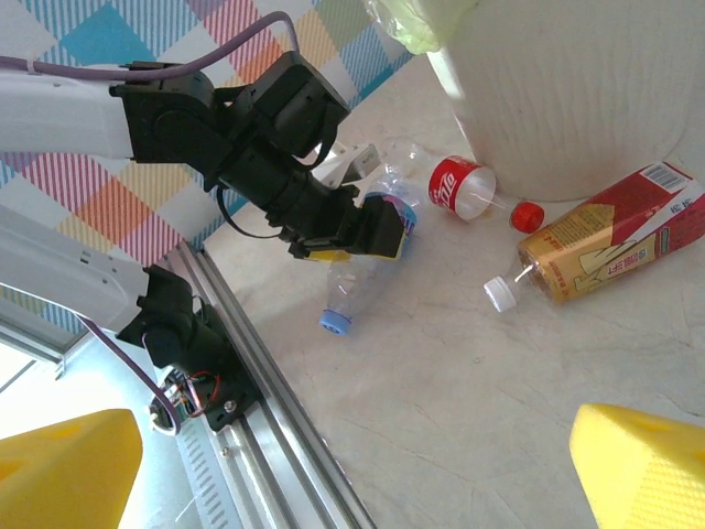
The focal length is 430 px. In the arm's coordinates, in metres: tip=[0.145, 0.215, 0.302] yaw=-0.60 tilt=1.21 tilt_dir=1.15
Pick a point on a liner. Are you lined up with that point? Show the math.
Liner: pixel (424, 28)
Spot straight below the gripper: below the picture
Gap right in the picture ≈ 0.036 m
Gap up in the picture ≈ 0.344 m
Picture right, in the arm's axes = (cos(yaw), sin(yaw)) = (cos(-0.60), sin(-0.60)) = (0.825, -0.565)
Picture up, in the arm's axes = (-sin(yaw), cos(yaw)) = (0.565, 0.825)
Move = gap right × picture right + gap up × picture up = 0.036 × (0.825, -0.565) + 0.344 × (0.565, 0.825) = (0.224, 0.263) m
Goal = tip + move = (0.145, 0.215) + (0.224, 0.263) = (0.369, 0.478) m
Length of the move = √(0.224² + 0.263²) = 0.345 m
Lined up (within 0.02 m)? 0.345 ≥ 0.02, so no
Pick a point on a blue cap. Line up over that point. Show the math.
Blue cap: pixel (335, 321)
Spot straight below the gripper: below the picture
Gap right in the picture ≈ -0.141 m
Gap up in the picture ≈ 0.224 m
Picture right, in the arm's axes = (cos(yaw), sin(yaw)) = (cos(-0.60), sin(-0.60)) = (0.825, -0.565)
Picture up, in the arm's axes = (-sin(yaw), cos(yaw)) = (0.565, 0.825)
Move = gap right × picture right + gap up × picture up = -0.141 × (0.825, -0.565) + 0.224 × (0.565, 0.825) = (0.010, 0.264) m
Goal = tip + move = (0.145, 0.215) + (0.010, 0.264) = (0.155, 0.479) m
Length of the move = √(0.010² + 0.264²) = 0.264 m
Lined up to begin with (within 0.02 m)? 0.264 ≥ 0.02, so no
